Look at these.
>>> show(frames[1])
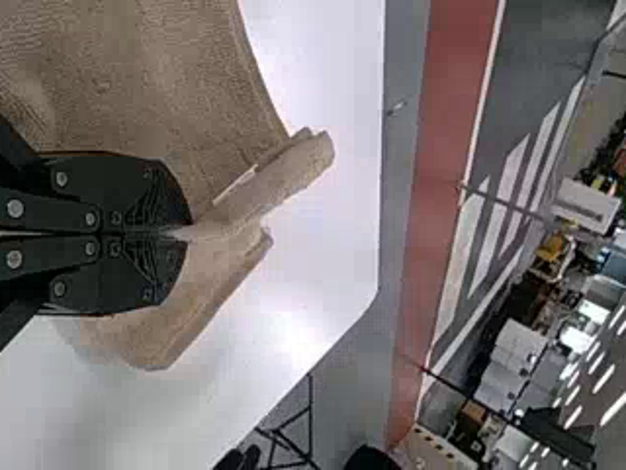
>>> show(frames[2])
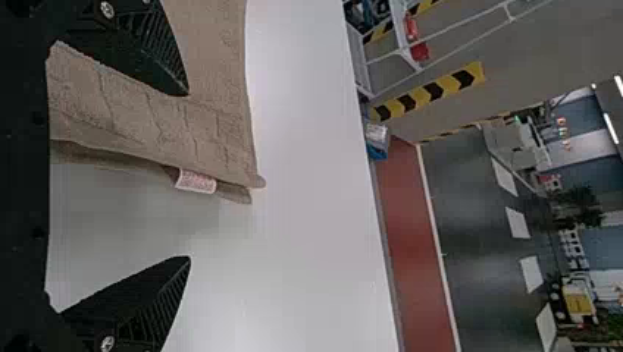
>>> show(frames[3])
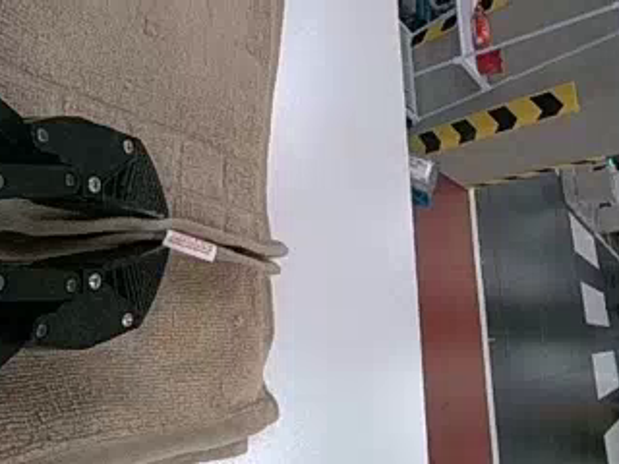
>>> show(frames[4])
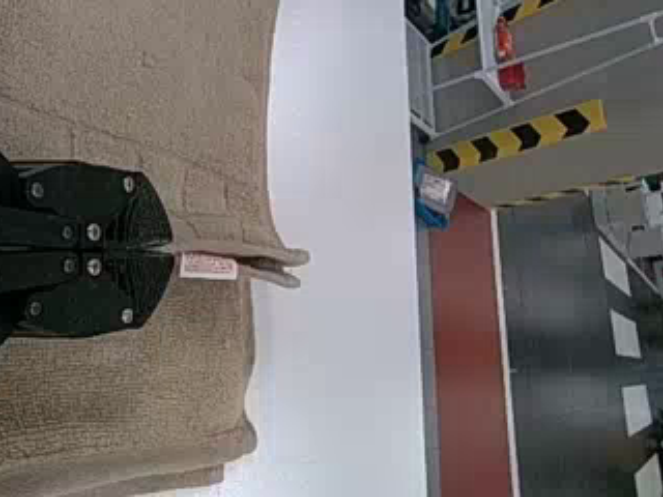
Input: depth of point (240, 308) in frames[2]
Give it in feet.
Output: 0.8 feet.
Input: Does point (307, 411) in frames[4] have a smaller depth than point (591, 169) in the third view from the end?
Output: Yes.
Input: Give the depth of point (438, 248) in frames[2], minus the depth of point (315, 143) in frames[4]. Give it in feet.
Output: 8.1 feet.
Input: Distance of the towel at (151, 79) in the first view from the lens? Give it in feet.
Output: 0.9 feet.
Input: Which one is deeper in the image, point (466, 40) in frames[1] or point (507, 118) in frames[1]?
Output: Point (507, 118) in frames[1].
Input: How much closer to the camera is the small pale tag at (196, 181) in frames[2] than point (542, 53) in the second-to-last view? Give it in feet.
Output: 5.3 feet.
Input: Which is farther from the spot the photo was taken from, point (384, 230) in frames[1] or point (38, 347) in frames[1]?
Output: Point (384, 230) in frames[1].
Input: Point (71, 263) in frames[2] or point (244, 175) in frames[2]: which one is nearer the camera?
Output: Point (71, 263) in frames[2].
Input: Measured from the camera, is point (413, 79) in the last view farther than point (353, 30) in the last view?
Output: Yes.
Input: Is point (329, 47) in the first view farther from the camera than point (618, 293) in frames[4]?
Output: No.
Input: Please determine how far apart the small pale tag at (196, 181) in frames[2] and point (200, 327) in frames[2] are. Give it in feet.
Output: 0.3 feet.
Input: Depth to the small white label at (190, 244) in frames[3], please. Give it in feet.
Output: 0.7 feet.
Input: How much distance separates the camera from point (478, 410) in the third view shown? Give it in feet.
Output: 8.2 feet.
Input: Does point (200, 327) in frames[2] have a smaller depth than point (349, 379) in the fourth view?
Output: Yes.
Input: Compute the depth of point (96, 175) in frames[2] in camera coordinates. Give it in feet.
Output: 0.7 feet.
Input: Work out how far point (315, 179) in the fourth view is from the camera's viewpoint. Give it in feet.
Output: 1.2 feet.
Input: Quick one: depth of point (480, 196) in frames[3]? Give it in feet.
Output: 10.3 feet.
